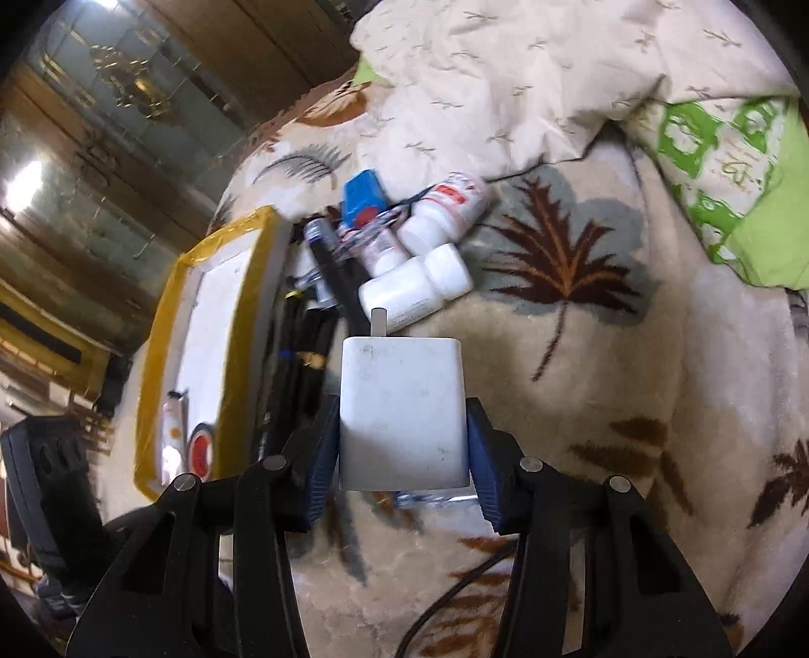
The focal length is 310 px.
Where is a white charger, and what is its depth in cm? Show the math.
Location: (403, 401)
Edges: (340, 399), (464, 399)
Size in pixels = 464 - 340 = 124 px
Physical size ≈ 4.3 cm
Depth = focal length · physical size / size in pixels = 310 · 4.3 / 124 = 10.8 cm
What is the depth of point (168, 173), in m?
0.890
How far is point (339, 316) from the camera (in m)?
0.218
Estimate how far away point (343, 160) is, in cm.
30.9
